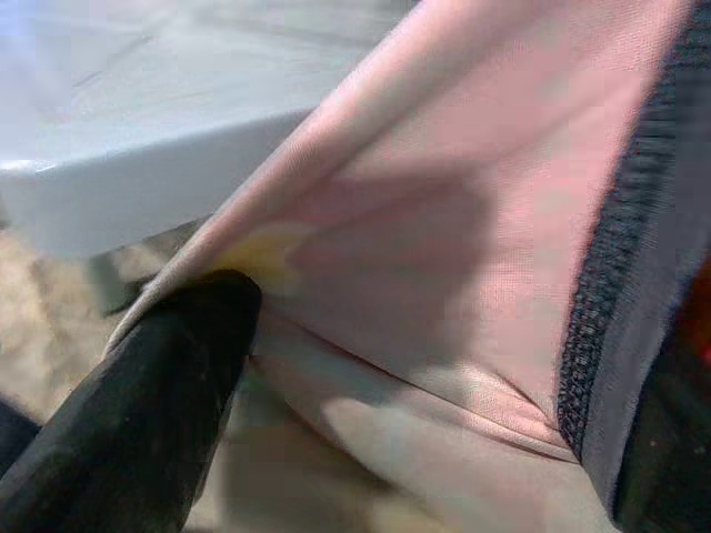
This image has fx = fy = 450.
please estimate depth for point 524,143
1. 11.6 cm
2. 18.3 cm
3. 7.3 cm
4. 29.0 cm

3

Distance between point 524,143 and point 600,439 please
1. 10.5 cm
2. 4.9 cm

2

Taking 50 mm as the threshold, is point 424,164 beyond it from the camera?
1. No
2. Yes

2

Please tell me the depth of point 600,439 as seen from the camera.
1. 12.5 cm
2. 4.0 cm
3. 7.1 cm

3

